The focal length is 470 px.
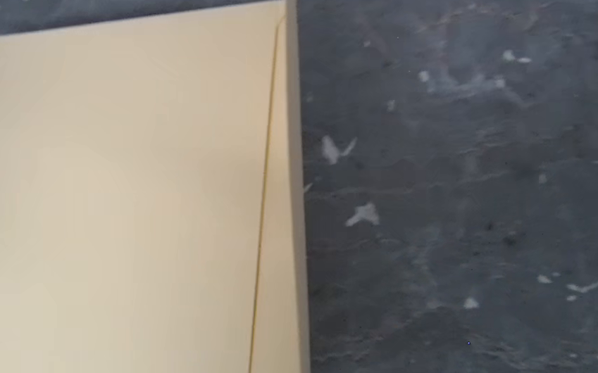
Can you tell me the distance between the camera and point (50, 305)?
14.1 cm

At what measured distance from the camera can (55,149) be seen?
0.15 m

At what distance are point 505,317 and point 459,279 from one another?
20mm

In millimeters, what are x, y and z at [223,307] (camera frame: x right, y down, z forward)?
(-22, 33, 135)

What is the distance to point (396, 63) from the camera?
17.3 centimetres

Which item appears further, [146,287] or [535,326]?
[535,326]

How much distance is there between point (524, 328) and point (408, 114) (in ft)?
0.26

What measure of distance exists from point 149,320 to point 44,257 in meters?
0.04

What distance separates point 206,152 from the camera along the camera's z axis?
0.14 m

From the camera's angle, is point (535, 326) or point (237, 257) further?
point (535, 326)

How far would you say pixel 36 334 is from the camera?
0.14 metres

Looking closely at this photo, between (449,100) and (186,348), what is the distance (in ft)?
0.39

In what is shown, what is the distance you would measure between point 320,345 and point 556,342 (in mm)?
81

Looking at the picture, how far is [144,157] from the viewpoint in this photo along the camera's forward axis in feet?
0.47

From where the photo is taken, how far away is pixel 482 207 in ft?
0.54

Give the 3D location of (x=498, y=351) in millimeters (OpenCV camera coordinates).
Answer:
(68, 53, 158)

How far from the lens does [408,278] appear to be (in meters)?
0.16

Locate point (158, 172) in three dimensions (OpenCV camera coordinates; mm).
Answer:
(-41, -3, 141)

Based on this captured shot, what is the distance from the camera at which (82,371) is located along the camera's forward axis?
0.14 m

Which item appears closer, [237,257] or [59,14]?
[237,257]

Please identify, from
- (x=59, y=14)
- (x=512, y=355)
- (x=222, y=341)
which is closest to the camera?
(x=222, y=341)

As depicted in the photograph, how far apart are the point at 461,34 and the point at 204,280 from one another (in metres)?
0.12

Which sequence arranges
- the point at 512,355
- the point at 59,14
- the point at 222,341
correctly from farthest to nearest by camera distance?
the point at 59,14 → the point at 512,355 → the point at 222,341
